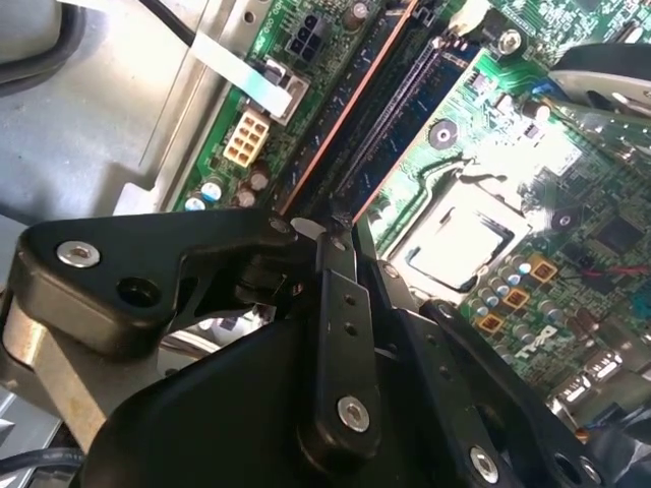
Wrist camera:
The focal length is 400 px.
(1) Work out whether the spot at pixel [569, 307] or the spot at pixel [631, 15] is the more distant one.
Solution: the spot at pixel [569, 307]
(2) Calculate the distance from the spot at pixel [253, 395] to the spot at pixel [605, 105]. [inches]
Solution: around 5.2 inches
(3) depth of the spot at pixel [253, 395]
[inches]
Solution: around 2.6 inches
(4) the depth at the spot at pixel [283, 129] (inches)?
Solution: around 6.0 inches
(5) what is distance of the spot at pixel [605, 105] to the camera
[inches]
Solution: around 4.8 inches
(6) Which sits in front relative to the camera, the spot at pixel [413, 118] or the spot at pixel [191, 136]?
Solution: the spot at pixel [413, 118]
(7) What is the Euclidean distance between the spot at pixel [283, 129] and the spot at pixel [631, 15] (inches)?
Solution: around 5.2 inches
